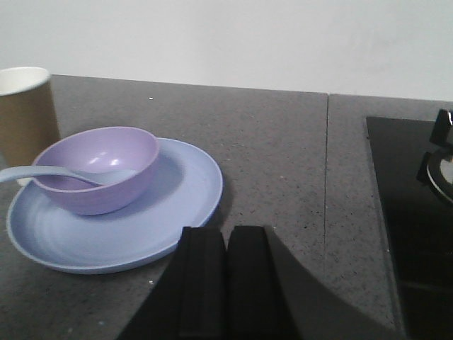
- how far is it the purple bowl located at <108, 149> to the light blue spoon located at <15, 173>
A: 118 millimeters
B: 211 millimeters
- A
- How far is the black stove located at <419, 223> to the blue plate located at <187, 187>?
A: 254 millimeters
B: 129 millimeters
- A
